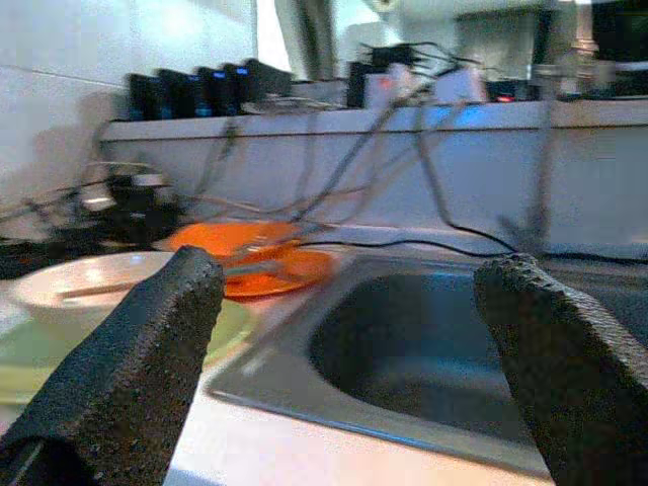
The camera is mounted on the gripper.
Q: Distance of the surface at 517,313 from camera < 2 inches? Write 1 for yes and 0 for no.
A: 0
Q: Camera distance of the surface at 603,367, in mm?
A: It's about 64 millimetres away.
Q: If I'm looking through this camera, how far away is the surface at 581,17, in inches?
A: It's about 14.8 inches away.
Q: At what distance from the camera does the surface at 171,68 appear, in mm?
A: That's 1055 millimetres.
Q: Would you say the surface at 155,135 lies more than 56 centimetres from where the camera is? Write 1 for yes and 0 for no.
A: 1
